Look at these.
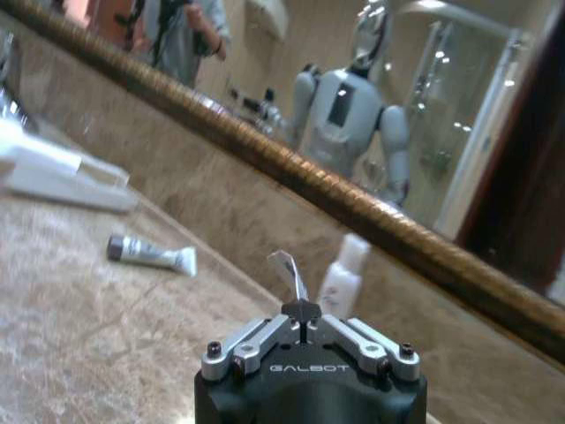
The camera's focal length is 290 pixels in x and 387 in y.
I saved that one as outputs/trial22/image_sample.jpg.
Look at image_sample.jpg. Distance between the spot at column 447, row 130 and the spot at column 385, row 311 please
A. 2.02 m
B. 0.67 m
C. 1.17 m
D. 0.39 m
A.

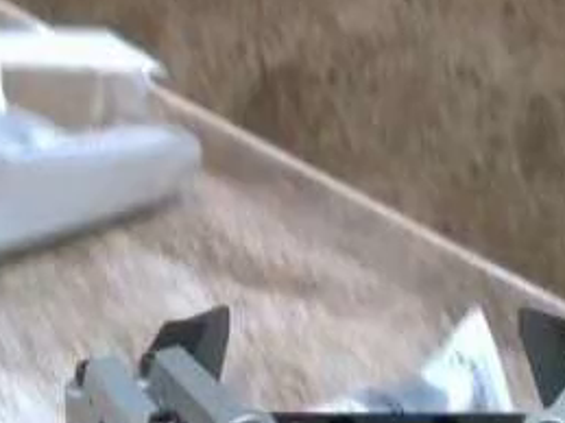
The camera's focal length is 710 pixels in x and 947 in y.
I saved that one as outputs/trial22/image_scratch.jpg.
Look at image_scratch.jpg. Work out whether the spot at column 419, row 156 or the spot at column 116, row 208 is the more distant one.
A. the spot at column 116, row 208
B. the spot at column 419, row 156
B.

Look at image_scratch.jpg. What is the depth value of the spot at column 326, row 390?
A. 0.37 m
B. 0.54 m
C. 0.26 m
C.

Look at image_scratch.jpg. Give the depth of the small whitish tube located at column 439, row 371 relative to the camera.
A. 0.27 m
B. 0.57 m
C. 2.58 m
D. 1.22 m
A.

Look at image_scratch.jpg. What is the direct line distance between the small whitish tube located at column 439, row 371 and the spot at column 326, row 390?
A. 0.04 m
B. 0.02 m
A.

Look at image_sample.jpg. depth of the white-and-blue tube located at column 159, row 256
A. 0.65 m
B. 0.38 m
B.

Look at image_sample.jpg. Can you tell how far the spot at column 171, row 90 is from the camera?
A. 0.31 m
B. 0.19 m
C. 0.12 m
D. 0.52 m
D.

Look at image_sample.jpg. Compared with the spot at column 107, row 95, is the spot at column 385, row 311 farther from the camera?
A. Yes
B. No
B.

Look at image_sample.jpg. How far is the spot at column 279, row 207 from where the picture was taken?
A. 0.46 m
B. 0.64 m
A.

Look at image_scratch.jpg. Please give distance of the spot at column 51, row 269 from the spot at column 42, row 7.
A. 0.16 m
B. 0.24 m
A.

